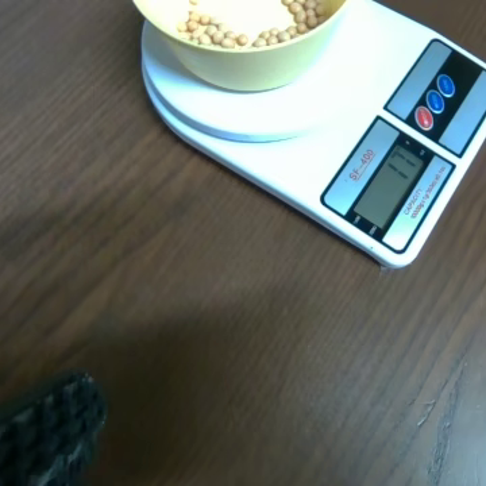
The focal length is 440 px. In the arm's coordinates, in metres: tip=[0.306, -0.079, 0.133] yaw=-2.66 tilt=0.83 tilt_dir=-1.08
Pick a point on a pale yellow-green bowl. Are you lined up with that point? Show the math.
Pale yellow-green bowl: pixel (258, 68)
Spot straight below the gripper: (309, 408)
Offset right in the picture ≈ -0.026 m
Offset up in the picture ≈ 0.155 m
Picture right, in the arm's axes = (cos(yaw), sin(yaw)) = (cos(-2.66), sin(-2.66)) = (-0.886, -0.463)
Picture up, in the arm's axes = (-sin(yaw), cos(yaw)) = (0.463, -0.886)
Move = offset right · picture right + offset up · picture up = -0.026 · (-0.886, -0.463) + 0.155 · (0.463, -0.886) = (0.095, -0.125) m
Target = tip + move = (0.306, -0.079) + (0.095, -0.125) = (0.401, -0.204) m
Distance to move = √(0.095² + (-0.125)²) = 0.157 m
Lined up (within 0.02 m)? 0.157 ≥ 0.02, so no
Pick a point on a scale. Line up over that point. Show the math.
Scale: pixel (357, 141)
Spot straight below the gripper: (309, 408)
Offset right in the picture ≈ 0.026 m
Offset up in the picture ≈ 0.144 m
Picture right, in the arm's axes = (cos(yaw), sin(yaw)) = (cos(-2.66), sin(-2.66)) = (-0.886, -0.463)
Picture up, in the arm's axes = (-sin(yaw), cos(yaw)) = (0.463, -0.886)
Move = offset right · picture right + offset up · picture up = 0.026 · (-0.886, -0.463) + 0.144 · (0.463, -0.886) = (0.044, -0.140) m
Target = tip + move = (0.306, -0.079) + (0.044, -0.140) = (0.350, -0.219) m
Distance to move = √(0.044² + (-0.140)²) = 0.147 m
Lined up to begin with (within 0.02 m)? 0.147 ≥ 0.02, so no
